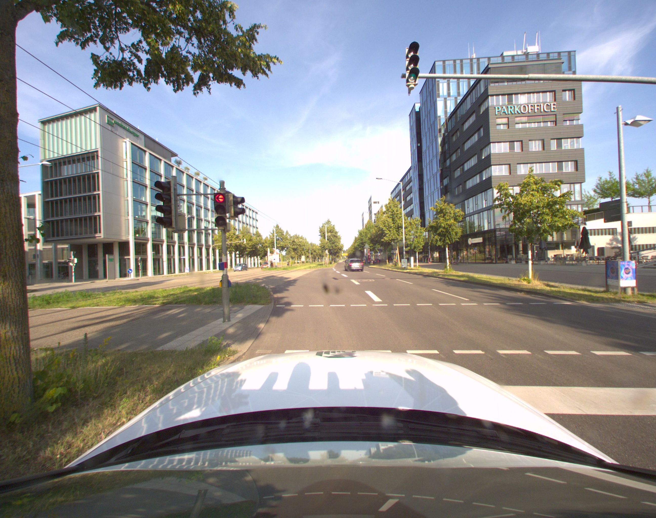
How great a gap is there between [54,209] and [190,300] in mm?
55747

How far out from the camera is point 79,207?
42.6 m

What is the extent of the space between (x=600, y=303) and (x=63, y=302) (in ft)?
62.6

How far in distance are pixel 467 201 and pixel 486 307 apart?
41.8m

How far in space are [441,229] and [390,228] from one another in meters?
16.9

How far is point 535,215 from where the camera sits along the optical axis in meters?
11.0

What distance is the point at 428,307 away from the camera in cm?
745

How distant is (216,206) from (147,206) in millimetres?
53885

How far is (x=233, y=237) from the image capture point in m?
57.9

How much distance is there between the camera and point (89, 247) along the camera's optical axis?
51.2 meters

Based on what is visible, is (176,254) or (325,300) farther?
(176,254)

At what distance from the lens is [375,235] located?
45981mm

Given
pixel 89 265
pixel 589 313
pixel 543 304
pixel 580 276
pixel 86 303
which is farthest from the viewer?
pixel 89 265

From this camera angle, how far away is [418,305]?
7.72 m

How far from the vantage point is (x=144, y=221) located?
47.4 m

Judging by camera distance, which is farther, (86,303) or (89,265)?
(89,265)

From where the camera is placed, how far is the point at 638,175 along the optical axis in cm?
4132

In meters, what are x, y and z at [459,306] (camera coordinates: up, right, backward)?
(-1.46, 3.80, -7.36)

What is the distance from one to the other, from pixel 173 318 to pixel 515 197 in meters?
14.8

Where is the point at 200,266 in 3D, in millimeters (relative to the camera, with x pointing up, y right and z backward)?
(-2395, -36980, -68467)

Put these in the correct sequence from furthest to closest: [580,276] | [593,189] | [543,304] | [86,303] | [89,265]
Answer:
[89,265] → [593,189] → [580,276] → [86,303] → [543,304]

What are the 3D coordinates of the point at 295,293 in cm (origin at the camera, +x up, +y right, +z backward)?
(-159, -168, -1110)
